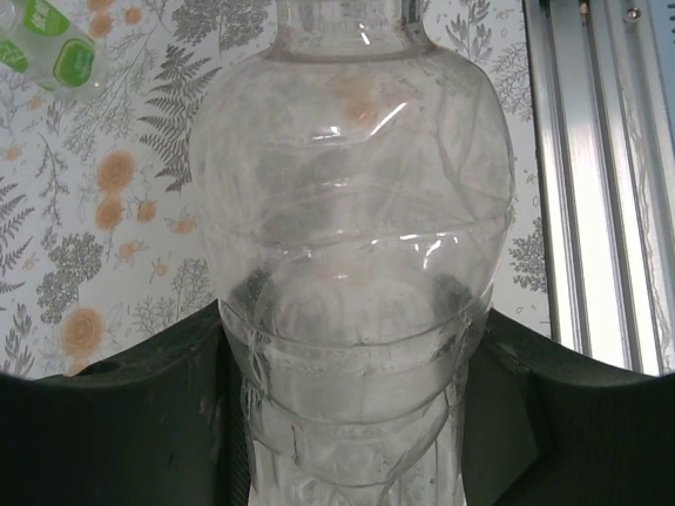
Rotate the picture so its right edge becomes the top. Is the green-tinted bottle at (38, 31) now below or above the aluminium rail at (601, 177)? -> Below.
From the camera's view, to sweep the green-tinted bottle at (38, 31) away from the gripper, do you sweep to the left? -> Yes.
If this photo were rotated 180 degrees, which would then sit nearer the bottom edge, the aluminium rail at (601, 177) or the green-tinted bottle at (38, 31)? -> The green-tinted bottle.
